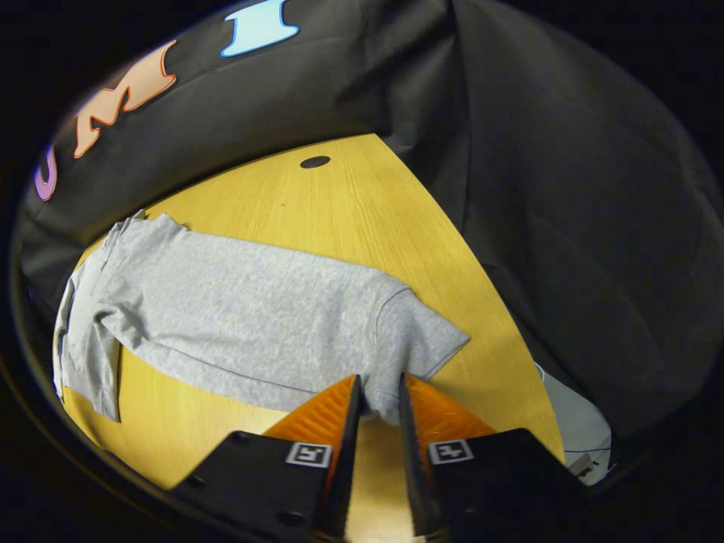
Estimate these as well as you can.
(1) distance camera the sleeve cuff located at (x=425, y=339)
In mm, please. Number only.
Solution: 157
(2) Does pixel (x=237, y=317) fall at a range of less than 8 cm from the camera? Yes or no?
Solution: No
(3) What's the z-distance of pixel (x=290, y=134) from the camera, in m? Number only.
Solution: 0.476
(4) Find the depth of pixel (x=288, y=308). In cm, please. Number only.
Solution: 19.0
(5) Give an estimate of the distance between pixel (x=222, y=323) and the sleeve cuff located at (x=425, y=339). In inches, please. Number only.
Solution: 6.6
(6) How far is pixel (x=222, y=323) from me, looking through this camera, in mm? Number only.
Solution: 181
